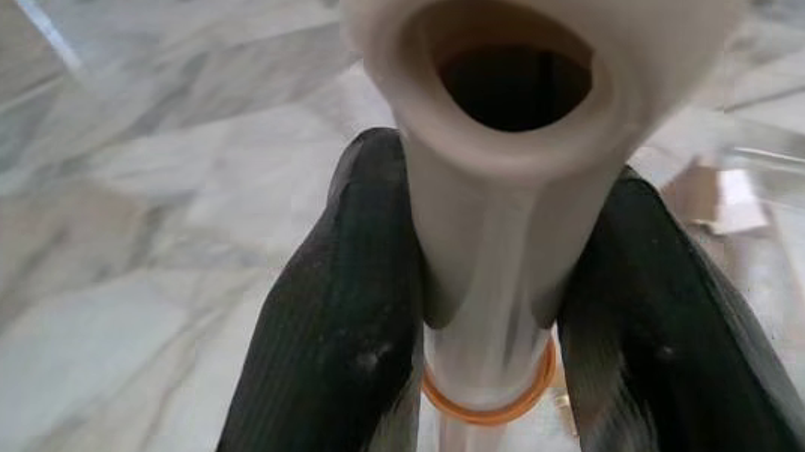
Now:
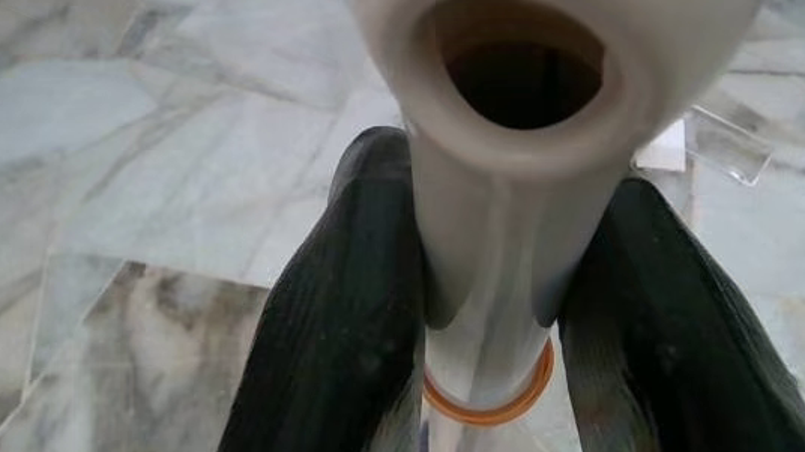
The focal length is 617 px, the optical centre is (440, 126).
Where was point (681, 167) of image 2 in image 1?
[762, 221]
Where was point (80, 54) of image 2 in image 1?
[91, 279]
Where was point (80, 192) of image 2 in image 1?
[132, 444]
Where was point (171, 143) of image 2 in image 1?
[216, 354]
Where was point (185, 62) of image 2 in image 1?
[205, 255]
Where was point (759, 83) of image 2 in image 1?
[799, 103]
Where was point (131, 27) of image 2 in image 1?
[137, 232]
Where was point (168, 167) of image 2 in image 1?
[221, 384]
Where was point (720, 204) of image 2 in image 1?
out of view
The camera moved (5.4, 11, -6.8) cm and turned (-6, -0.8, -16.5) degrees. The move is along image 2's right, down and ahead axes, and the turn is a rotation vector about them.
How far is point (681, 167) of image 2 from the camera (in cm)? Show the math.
Same point in image 1: (762, 221)
Lens distortion: small
With the camera's turn undone = (762, 221) rotated by (6, 0.8, 16.5) degrees = (736, 244)
Disparity in y = 244 - 167 = 77 px
Pixels from centre = 244 - 126 = 118 px
Depth = (focal length × move down - pixels from centre × move ahead) / disparity = (617 × 11 - 118 × (-6.8)) / 77 = (6787 - (-802.4)) / 77 = 7589.4 / 77 = 98.6 cm
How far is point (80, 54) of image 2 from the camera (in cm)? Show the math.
Same point in image 1: (91, 279)
Lens distortion: small
With the camera's turn undone = (91, 279) rotated by (6, 0.8, 16.5) degrees = (87, 111)
Disparity in y = 111 - 54 = 57 px
Pixels from centre = 111 - 126 = -15 px
Depth = (focal length × move down - pixels from centre × move ahead) / disparity = (617 × 11 - (-15) × (-6.8)) / 57 = (6787 - 102) / 57 = 6685 / 57 = 117.3 cm
